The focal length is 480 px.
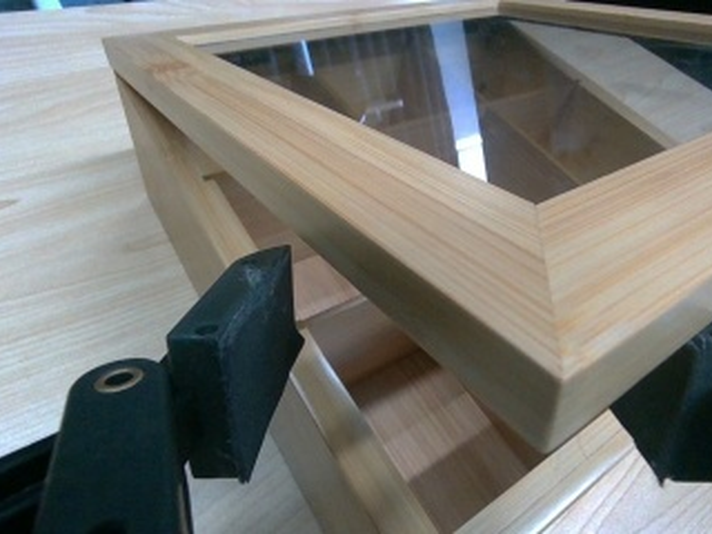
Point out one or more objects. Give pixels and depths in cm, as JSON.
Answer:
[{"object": "box wall", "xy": [334, 417], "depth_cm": 10.7}]

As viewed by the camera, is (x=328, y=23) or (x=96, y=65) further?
(x=96, y=65)

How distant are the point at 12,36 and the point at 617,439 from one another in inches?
16.80

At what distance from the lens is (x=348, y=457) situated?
10.1cm

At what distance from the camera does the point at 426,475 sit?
0.613 feet

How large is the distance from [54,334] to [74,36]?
0.249m

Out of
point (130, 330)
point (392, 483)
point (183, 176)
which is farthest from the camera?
point (130, 330)

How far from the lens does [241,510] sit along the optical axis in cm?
17.7

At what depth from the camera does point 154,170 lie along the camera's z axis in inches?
8.49

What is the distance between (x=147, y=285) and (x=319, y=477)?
140 millimetres

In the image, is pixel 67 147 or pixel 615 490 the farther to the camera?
pixel 67 147

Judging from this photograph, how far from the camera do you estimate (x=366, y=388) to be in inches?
8.17

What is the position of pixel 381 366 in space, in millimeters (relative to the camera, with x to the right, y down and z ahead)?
(12, 43, 212)

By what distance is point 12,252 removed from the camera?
236 millimetres

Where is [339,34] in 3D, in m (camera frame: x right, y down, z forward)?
(-0.008, -0.120, 0.250)

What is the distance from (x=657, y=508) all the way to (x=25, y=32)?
0.469 m

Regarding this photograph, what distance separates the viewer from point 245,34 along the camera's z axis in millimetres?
233

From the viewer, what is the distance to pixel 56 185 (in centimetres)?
26.5
